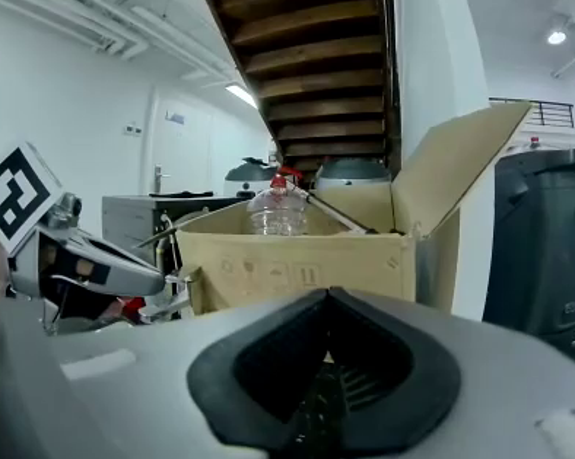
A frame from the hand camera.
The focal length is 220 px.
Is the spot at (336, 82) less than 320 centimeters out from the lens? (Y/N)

Y

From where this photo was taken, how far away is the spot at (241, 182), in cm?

about 157.8 centimeters

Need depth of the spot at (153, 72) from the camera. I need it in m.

about 2.077 meters

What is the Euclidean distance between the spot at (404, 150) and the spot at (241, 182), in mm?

about 1470 millimeters

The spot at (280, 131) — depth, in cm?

about 231.3 centimeters

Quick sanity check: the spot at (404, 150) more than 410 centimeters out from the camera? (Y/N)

N

